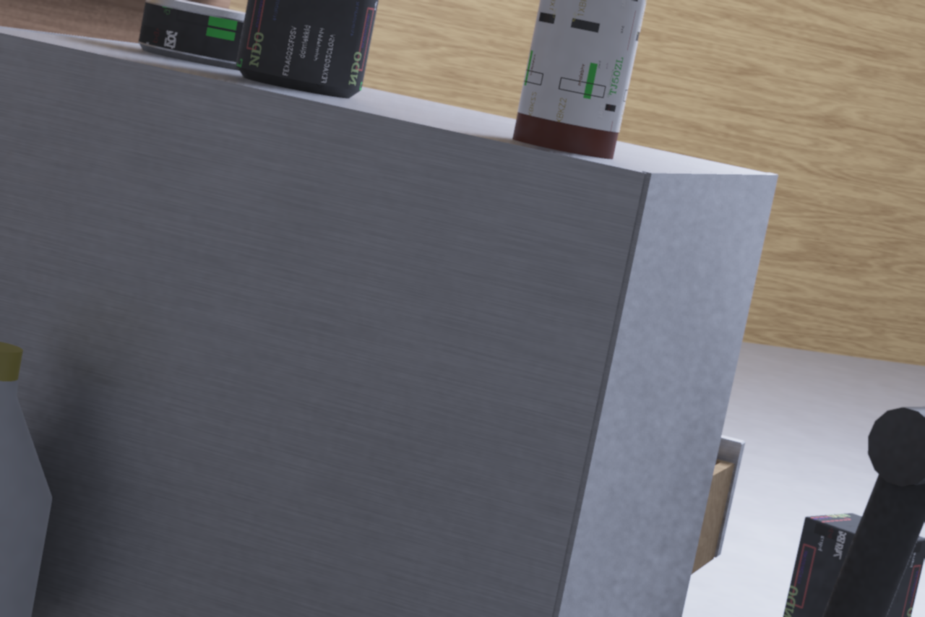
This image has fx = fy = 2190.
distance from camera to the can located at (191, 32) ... 134 cm
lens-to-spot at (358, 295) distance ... 116 cm
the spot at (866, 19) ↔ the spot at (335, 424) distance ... 352 cm
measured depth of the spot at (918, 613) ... 238 cm
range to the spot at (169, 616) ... 121 cm
